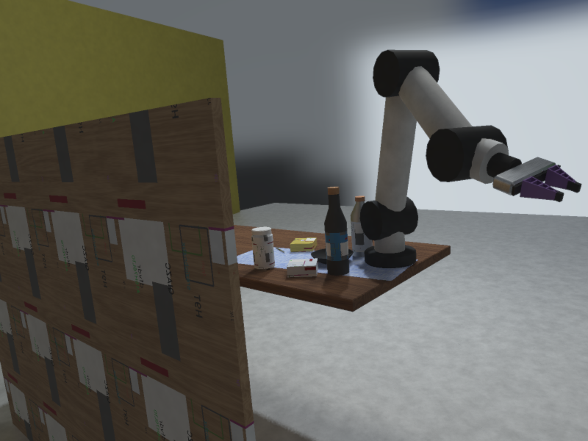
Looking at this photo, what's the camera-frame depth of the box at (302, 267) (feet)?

4.0

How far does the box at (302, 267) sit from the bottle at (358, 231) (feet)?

0.8

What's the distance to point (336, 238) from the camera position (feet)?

3.9

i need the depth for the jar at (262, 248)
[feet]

4.2

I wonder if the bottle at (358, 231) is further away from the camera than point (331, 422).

No.

